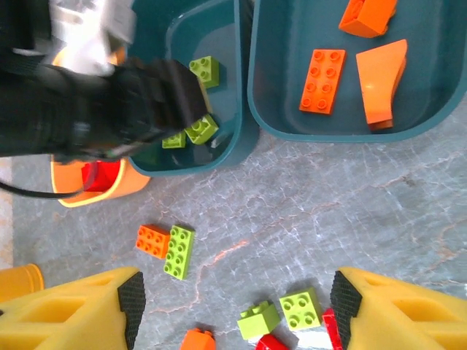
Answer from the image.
From the camera's view, would pushing the green square brick near (180, 243) on its right side make it slide toward the orange lego near (326, 65)?
no
To list the green square brick near (180, 243) ahead of the orange lego near (326, 65) when naming things across the image from one edge to the other, which edge, left or right, do you begin at?
left
